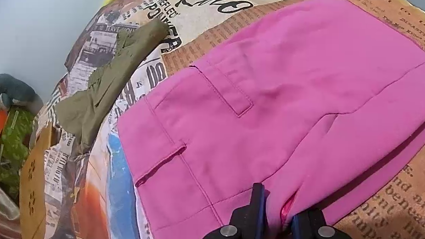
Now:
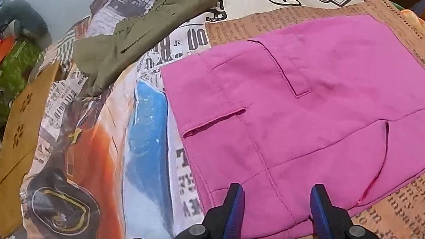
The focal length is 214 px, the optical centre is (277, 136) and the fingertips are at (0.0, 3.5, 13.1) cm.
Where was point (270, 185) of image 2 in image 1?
[216, 220]
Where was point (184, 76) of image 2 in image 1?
[134, 124]
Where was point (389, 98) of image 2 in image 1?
[352, 82]
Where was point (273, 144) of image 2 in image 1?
[217, 176]
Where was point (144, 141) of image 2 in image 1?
[121, 193]
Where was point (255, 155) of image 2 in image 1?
[198, 192]
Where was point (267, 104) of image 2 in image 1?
[208, 133]
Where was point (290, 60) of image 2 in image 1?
[227, 77]
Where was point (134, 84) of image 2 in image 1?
[107, 138]
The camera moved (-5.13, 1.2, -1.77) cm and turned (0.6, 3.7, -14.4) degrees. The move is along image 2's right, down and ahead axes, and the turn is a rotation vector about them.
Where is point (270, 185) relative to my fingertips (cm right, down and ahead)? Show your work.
Match in image 1: (216, 220)
Lens distortion: too large to triangulate
Depth ~ 12.6 cm
Right of the camera = (x - centre x) * depth / focal length = (270 - 277) * 12.6 / 214 = -0.4 cm
Down from the camera = (y - centre y) * depth / focal length = (185 - 136) * 12.6 / 214 = 2.9 cm
Offset = (right, down, depth) - fingertips = (-0.4, 2.9, 12.6) - (0.0, 3.5, 13.1) = (-0.4, -0.6, -0.5) cm
If I closed now, would that point be between the fingertips? yes
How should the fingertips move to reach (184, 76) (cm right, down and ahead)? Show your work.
Match in image 1: (134, 124)
Lens distortion: too large to triangulate
Depth ~ 17.2 cm
Right of the camera ~ -8.3 cm
Down from the camera ~ -5.4 cm
Offset = (right, down, depth) - fingertips = (-8.3, -5.4, 17.2) - (0.0, 3.5, 13.1) = (-8.3, -8.9, 4.1) cm
If I closed now, would that point be between the fingertips? no
